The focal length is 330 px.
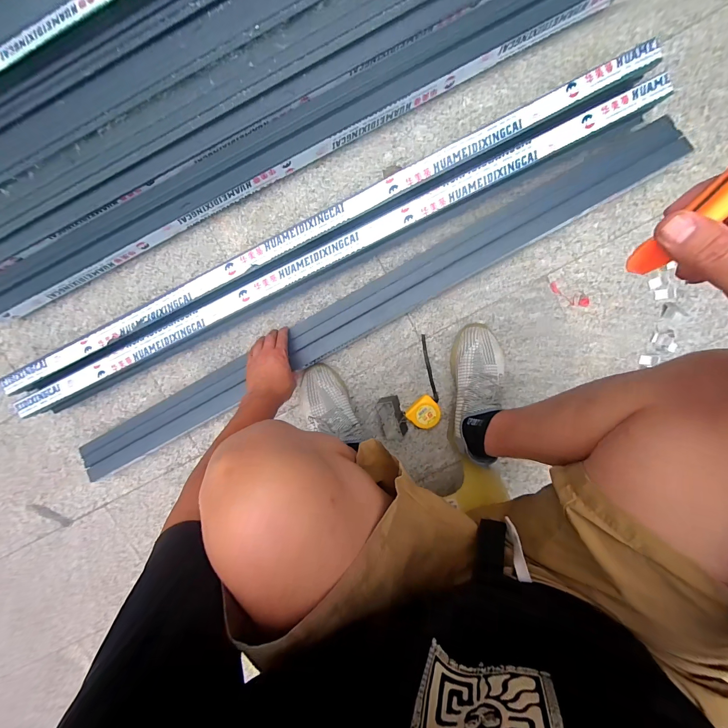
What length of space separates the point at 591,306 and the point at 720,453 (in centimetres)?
53.2

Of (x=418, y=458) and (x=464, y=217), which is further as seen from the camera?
(x=418, y=458)

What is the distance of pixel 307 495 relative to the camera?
0.846 ft

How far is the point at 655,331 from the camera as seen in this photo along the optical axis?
708mm

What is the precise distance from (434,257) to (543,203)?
242mm

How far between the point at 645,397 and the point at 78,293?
3.397 feet

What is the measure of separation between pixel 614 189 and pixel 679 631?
697 millimetres

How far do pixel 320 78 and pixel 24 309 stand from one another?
809mm

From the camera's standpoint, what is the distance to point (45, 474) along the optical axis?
0.83 m

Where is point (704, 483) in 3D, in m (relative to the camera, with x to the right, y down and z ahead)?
(0.280, 0.098, 0.269)

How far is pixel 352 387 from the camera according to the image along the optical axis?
0.76 m

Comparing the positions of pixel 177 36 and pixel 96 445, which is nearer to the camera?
pixel 177 36

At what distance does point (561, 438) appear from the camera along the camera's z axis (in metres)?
0.42

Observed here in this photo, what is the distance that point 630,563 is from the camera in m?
0.31

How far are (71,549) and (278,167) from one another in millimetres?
1098

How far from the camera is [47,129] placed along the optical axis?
2.158 feet

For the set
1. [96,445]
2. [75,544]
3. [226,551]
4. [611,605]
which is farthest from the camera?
[75,544]

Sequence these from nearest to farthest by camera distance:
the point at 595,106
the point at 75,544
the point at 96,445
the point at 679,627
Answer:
the point at 679,627 → the point at 595,106 → the point at 96,445 → the point at 75,544

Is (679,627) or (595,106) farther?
(595,106)

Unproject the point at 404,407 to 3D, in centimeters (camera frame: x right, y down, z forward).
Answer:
(9.3, 9.9, 75.5)

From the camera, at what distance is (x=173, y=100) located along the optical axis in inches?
25.22

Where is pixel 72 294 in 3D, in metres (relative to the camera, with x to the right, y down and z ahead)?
(-0.657, -0.157, 0.739)

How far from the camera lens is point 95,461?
766mm
